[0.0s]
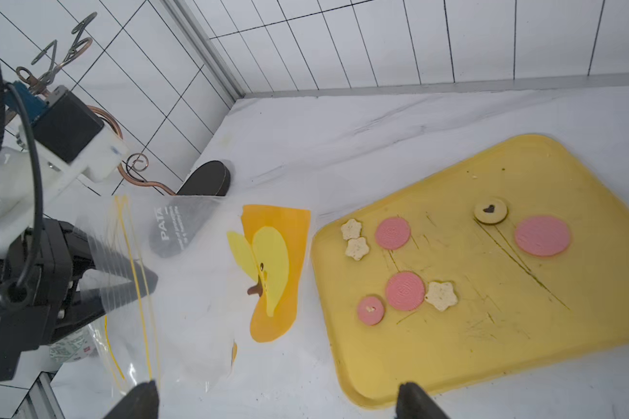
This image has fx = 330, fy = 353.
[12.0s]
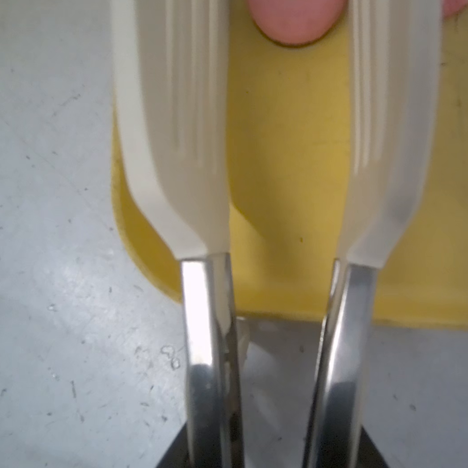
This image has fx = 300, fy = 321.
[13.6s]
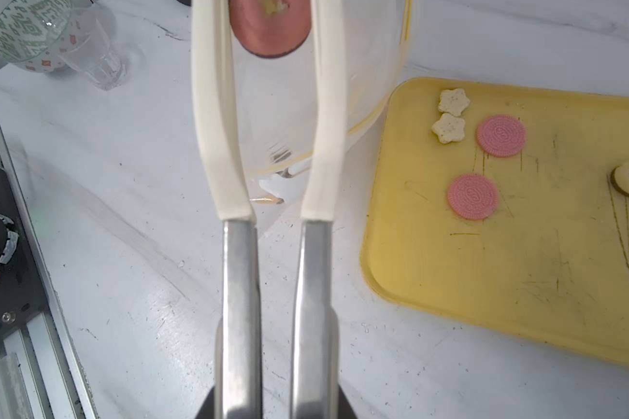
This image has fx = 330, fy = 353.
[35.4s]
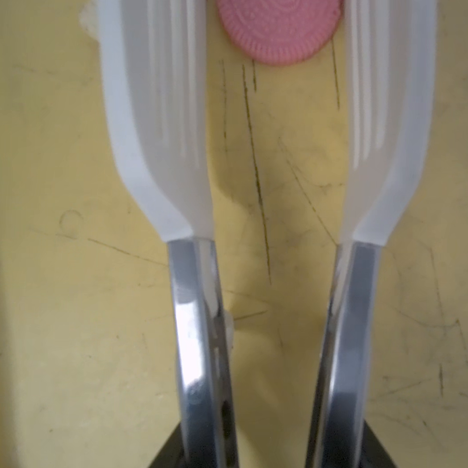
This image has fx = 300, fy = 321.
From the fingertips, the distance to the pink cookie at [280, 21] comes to 4.8 inches.
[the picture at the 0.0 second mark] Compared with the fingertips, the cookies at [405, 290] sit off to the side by 5.7 inches right.
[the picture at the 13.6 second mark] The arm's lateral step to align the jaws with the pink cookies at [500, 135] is 8.5 inches right.
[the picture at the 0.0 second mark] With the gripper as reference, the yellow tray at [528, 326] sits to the right.
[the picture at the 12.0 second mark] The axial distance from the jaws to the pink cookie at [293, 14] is 1.9 inches.
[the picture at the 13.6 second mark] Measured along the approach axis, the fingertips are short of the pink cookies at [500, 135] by 10.0 inches.
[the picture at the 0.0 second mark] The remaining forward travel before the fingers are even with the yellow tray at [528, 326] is 6.5 inches.
